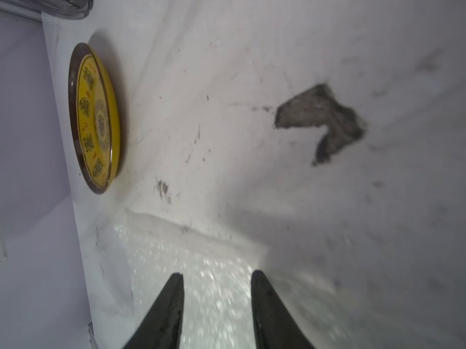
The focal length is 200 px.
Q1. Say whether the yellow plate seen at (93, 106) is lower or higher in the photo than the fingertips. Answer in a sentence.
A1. The yellow plate seen at (93, 106) is higher in the photo.

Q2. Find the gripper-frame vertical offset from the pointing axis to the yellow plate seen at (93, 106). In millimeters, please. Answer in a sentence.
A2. The gripper-frame vertical offset from the gripper line to the yellow plate comes out to 49 millimeters up.

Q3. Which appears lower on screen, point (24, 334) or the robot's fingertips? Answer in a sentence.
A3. Point (24, 334) is lower in the camera image.

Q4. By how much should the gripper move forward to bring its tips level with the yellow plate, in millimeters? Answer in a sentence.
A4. The forward distance from the fingertips along the tool axis to the yellow plate is 192 millimeters.

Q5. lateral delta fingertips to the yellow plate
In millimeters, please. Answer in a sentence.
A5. To be in line with the yellow plate, the fingertips should slide 155 millimeters to the left.

